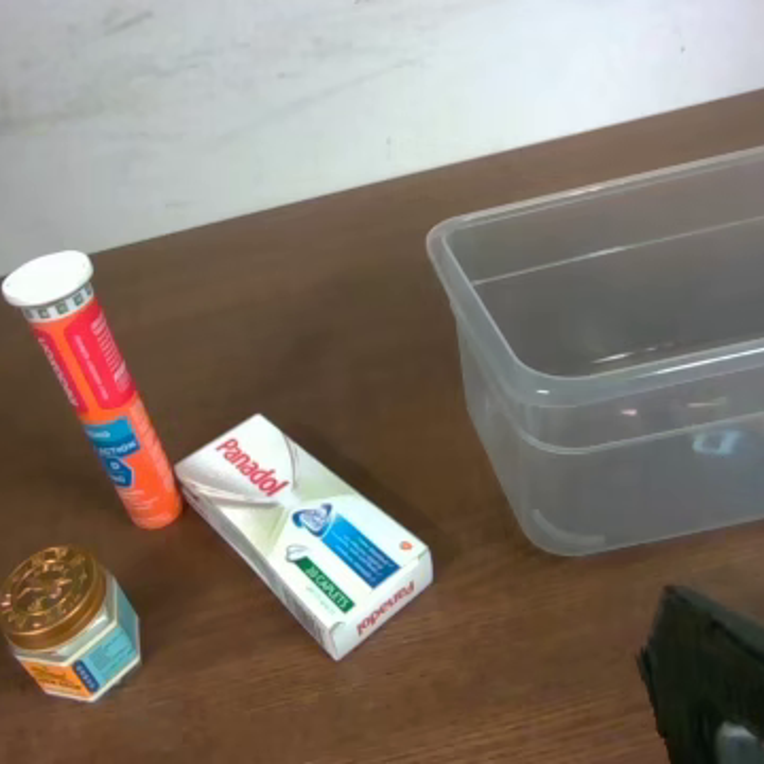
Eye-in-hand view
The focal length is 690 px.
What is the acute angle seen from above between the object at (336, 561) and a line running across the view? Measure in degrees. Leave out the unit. 47
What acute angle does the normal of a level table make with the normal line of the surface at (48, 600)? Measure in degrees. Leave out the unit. 15
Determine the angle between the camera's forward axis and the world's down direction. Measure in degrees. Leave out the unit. 52
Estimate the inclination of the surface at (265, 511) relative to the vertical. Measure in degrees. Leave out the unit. 88
